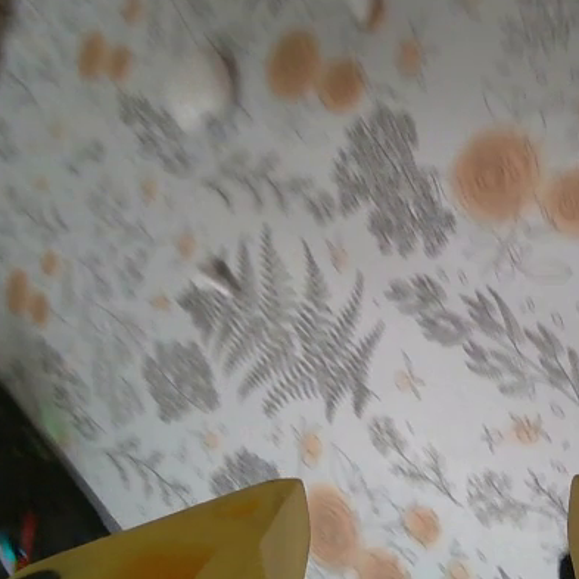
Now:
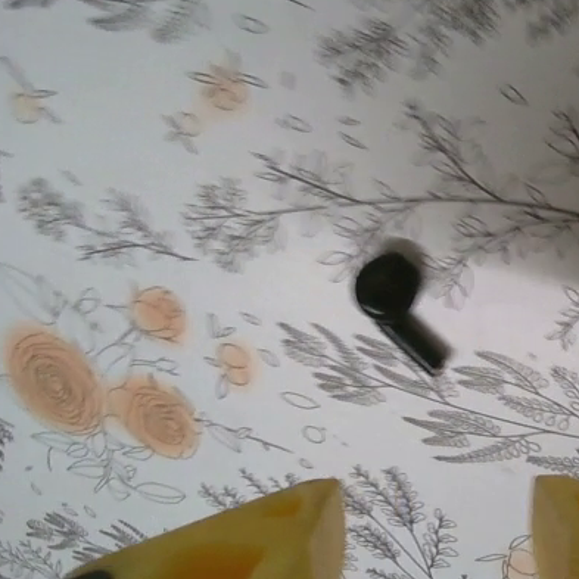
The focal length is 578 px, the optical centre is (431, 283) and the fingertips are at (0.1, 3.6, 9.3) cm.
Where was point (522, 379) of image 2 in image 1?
out of view
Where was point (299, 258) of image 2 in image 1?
[529, 538]
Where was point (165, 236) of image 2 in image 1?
[451, 485]
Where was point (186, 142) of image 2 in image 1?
[490, 445]
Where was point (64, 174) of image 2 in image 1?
[406, 423]
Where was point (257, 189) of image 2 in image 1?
[520, 489]
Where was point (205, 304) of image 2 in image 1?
[456, 533]
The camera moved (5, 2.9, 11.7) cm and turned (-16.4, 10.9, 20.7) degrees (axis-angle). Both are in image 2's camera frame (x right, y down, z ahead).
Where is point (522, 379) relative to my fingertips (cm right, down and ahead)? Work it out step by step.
Same point in image 1: out of view, so can't triangulate
Depth by eye ≈ 14.0 cm
Right of the camera = (x - centre x) × depth / focal length = (522 - 431) × 14.0 / 578 = 2.2 cm
Down from the camera = (y - centre y) × depth / focal length = (379 - 283) × 14.0 / 578 = 2.3 cm
From the fingertips = (right, down, depth) - fingertips = (2.2, 2.3, 14.0) - (0.1, 3.6, 9.3) = (2.1, -1.3, 4.7) cm
Between the fingers? no
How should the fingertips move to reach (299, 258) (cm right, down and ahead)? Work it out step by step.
Same point in image 1: (529, 538)
Lens distortion: small
With the camera's turn undone = (529, 538) rotated by (16.4, -10.9, -20.7) degrees = (464, 331)
Shift in x = 464 - 299 = 165 px
Pixels from centre = 464 - 431 = 33 px
Depth = (focal length × move right - pixels from centre × move ahead) / shift = (578 × 5 - 33 × 11.7) / 165 = (2890 - 386.1) / 165 = 2503.9 / 165 = 15.2 cm
Right of the camera = (x - centre x) × depth / focal length = (299 - 431) × 15.2 / 578 = -3.5 cm
Down from the camera = (y - centre y) × depth / focal length = (258 - 283) × 15.2 / 578 = -0.7 cm
From the fingertips = (right, down, depth) - fingertips = (-3.5, -0.7, 15.2) - (0.1, 3.6, 9.3) = (-3.6, -4.3, 5.9) cm
Between the fingers? no
